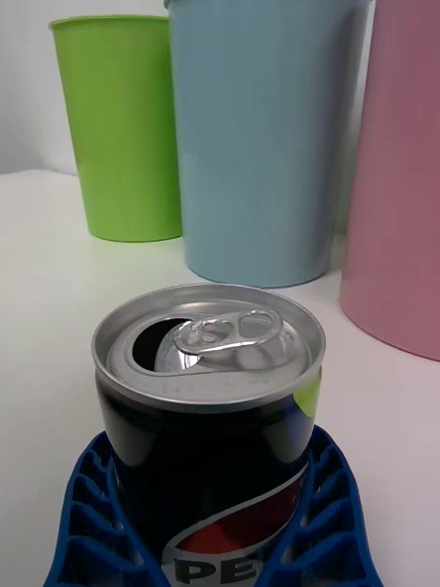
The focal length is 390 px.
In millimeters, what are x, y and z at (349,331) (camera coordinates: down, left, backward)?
(28, -95, -288)

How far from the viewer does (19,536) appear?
0.15 meters

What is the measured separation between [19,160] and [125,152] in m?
0.73

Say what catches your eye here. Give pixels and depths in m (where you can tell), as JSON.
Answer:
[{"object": "pink bin", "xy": [411, 178], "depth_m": 0.226}, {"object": "small dark can", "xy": [213, 399]}, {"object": "blue bin", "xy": [263, 131], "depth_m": 0.294}, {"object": "green bin", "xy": [125, 131], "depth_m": 0.405}]

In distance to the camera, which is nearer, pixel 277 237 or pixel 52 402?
pixel 52 402

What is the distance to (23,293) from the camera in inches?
13.58

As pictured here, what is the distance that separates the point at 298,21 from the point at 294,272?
18.7 cm

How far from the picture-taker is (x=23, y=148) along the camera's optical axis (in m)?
0.95

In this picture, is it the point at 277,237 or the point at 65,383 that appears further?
the point at 277,237

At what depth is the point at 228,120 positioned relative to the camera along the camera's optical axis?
0.972 feet

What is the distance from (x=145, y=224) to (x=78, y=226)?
0.415ft

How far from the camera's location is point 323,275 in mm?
377

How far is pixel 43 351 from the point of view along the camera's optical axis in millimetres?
265

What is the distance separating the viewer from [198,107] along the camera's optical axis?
305 mm

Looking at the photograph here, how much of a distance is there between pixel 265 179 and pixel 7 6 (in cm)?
83.3

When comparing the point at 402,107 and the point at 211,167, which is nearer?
the point at 402,107

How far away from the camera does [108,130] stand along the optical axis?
0.41 metres

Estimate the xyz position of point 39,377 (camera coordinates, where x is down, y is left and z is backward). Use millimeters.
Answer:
(53, 114, -241)
